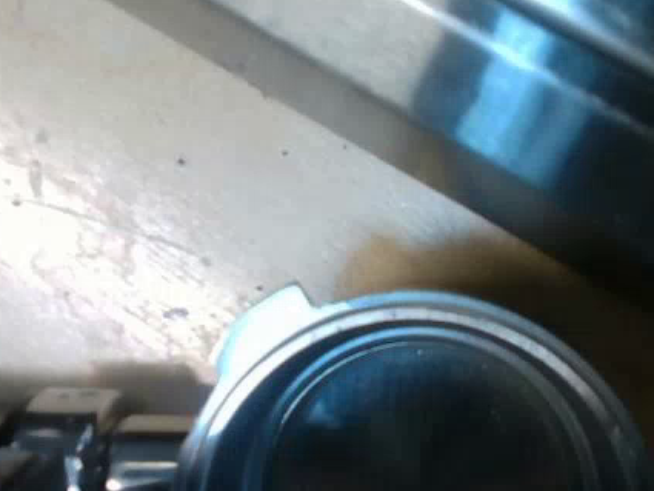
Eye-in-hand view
1. what is distance of pixel (383, 202) to the camera
Report lengths in mm. Number only.
148
2. Quick one: depth of pixel (263, 111)? Report lengths in mm. Number only.
151
3. Pixel (30, 159) is how far from the camera? Report lengths in mm. Number only.
161
4. How much distance separates the camera from pixel (60, 8)? Report lengths in mm. Number only.
157
5. how far away is pixel (354, 222) from the camera in this shot
Report lengths in mm. Number only.
149
